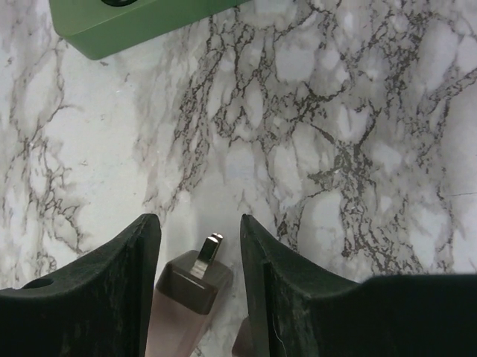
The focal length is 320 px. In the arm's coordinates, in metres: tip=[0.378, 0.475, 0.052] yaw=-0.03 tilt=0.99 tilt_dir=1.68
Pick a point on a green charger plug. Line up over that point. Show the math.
Green charger plug: at (103, 26)
Spot straight below the gripper: (213, 219)
Offset right in the picture: about -0.054 m
Offset up in the picture: about 0.106 m
Picture right, in the arm's axes = (cos(yaw), sin(yaw)) = (cos(-0.03), sin(-0.03)) = (1.000, -0.030)
Picture up, in the arm's axes = (-sin(yaw), cos(yaw)) = (0.030, 1.000)
Move = offset right * picture right + offset up * picture up = -0.054 * (1.000, -0.030) + 0.106 * (0.030, 1.000) = (-0.051, 0.108) m
Goal = tip + move = (0.378, 0.475) + (-0.051, 0.108) = (0.327, 0.583) m
Length of the move = sqrt((-0.051)^2 + 0.108^2) = 0.119 m
Lined up to begin with (within 0.02 m)? 0.119 >= 0.02, so no
